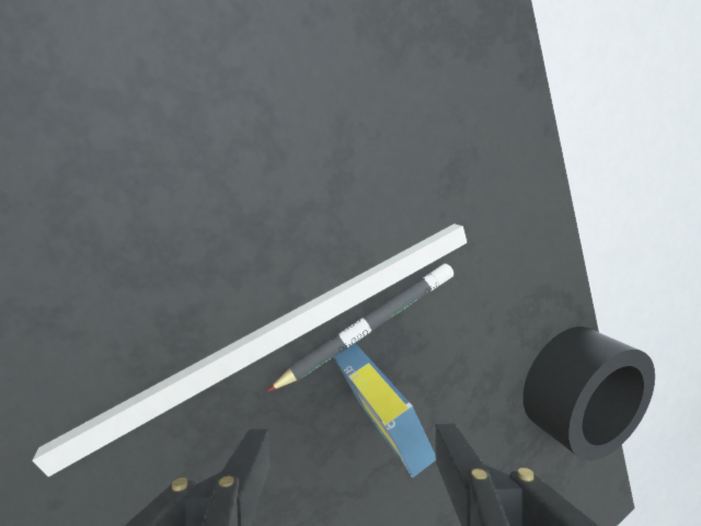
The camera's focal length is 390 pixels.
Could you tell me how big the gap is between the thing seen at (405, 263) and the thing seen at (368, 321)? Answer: 9 mm
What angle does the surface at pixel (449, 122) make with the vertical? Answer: 90°
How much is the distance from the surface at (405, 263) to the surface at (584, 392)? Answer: 189 mm
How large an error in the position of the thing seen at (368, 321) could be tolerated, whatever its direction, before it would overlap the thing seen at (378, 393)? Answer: 5 mm
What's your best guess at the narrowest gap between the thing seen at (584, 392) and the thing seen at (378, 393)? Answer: 154 mm
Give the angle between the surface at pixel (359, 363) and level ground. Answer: 90°
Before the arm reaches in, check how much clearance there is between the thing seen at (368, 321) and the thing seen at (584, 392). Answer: 139 mm
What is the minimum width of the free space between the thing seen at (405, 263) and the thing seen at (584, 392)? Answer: 150 mm
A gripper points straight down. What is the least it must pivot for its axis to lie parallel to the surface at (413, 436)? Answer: 90°
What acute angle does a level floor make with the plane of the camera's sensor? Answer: 27°
